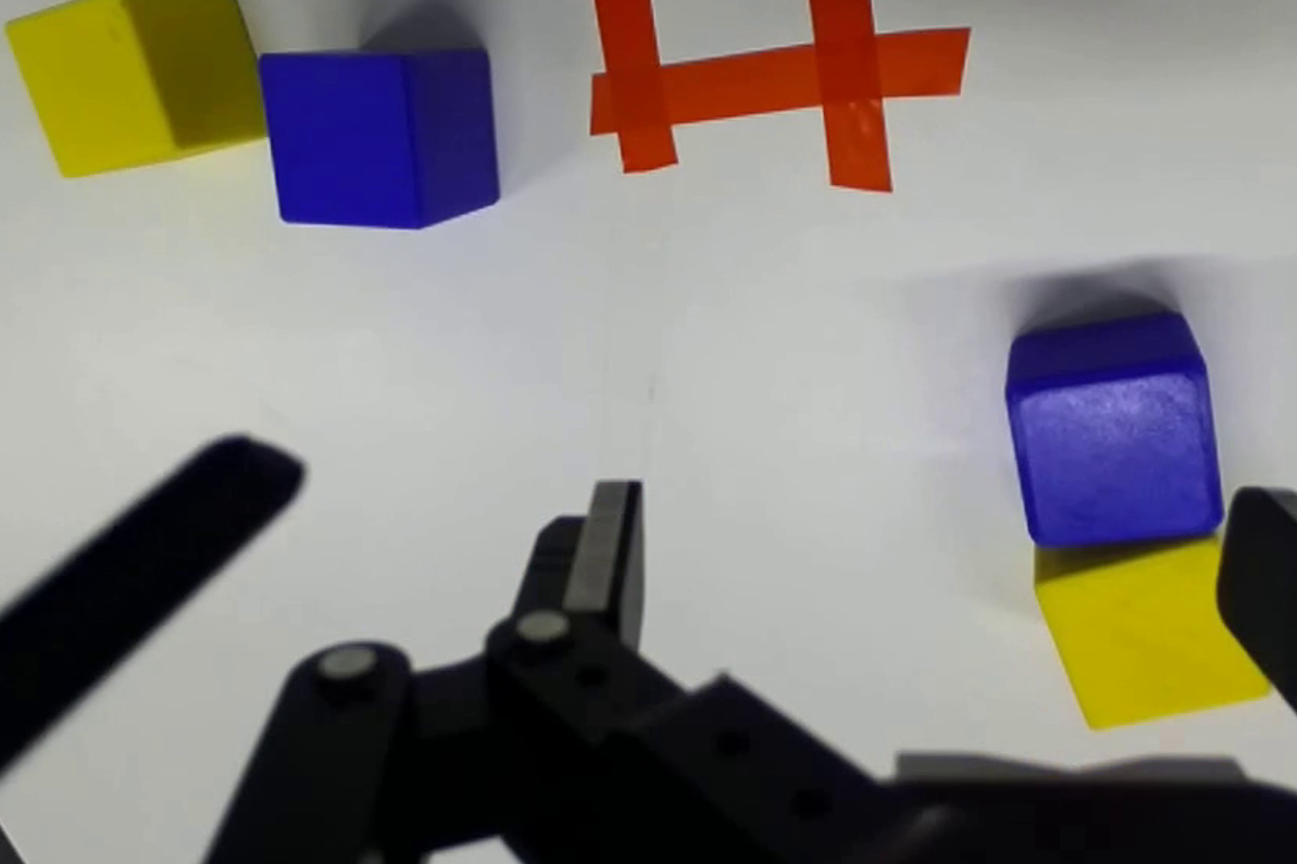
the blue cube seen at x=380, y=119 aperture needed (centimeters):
6.7
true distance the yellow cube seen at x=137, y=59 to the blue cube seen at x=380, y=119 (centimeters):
8.4
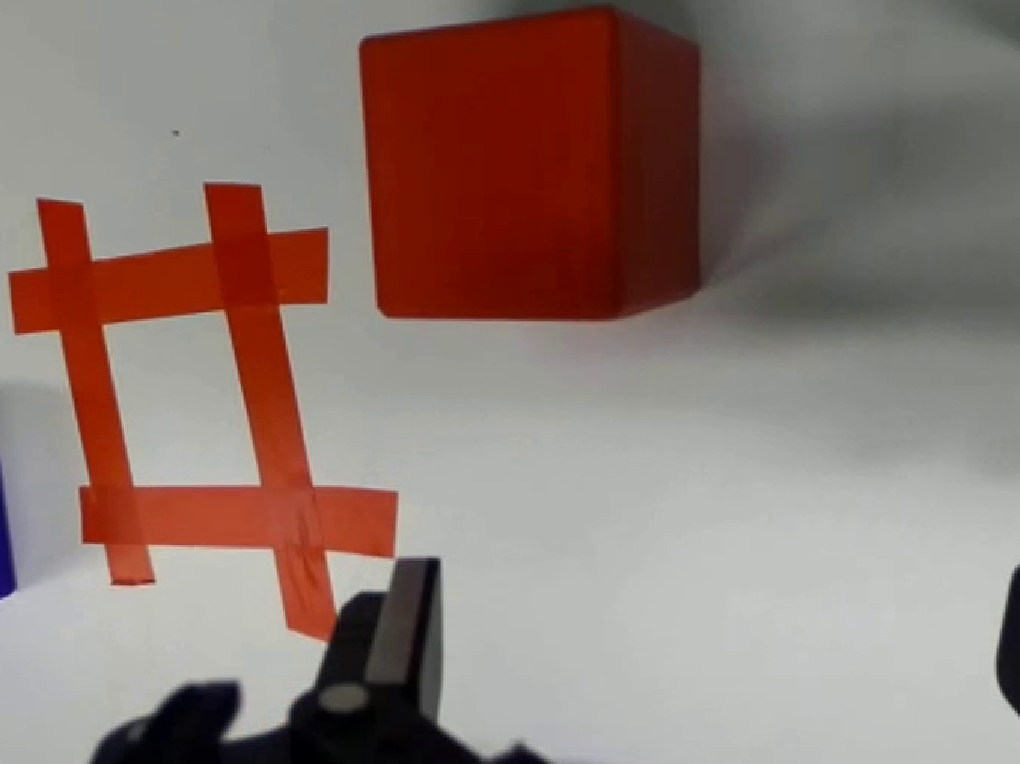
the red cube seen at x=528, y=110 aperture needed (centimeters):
6.4
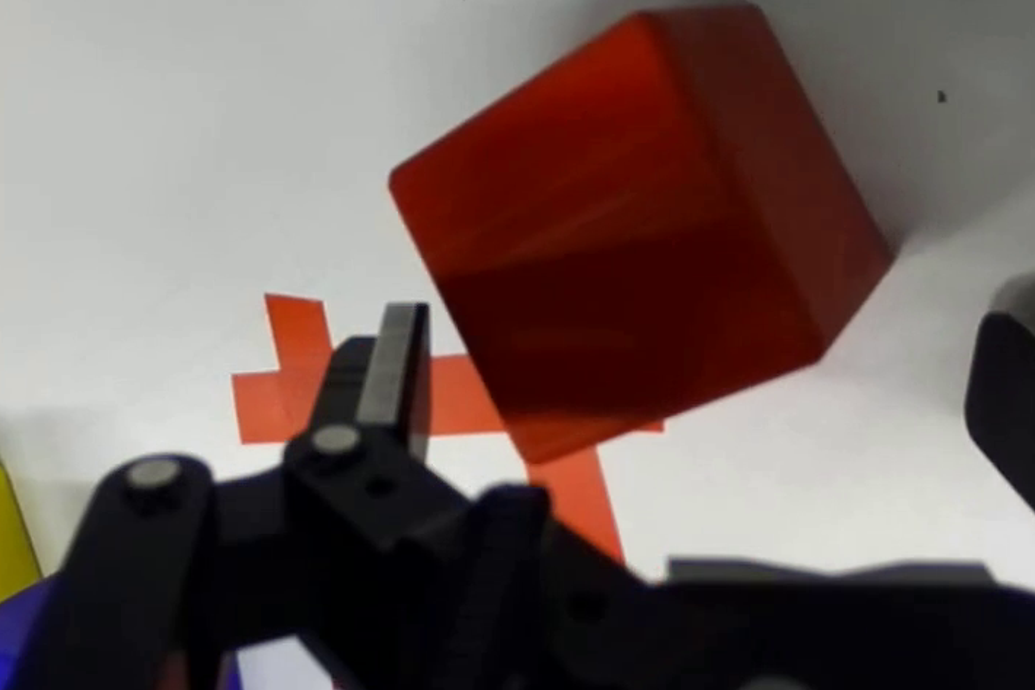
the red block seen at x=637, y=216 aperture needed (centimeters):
6.5
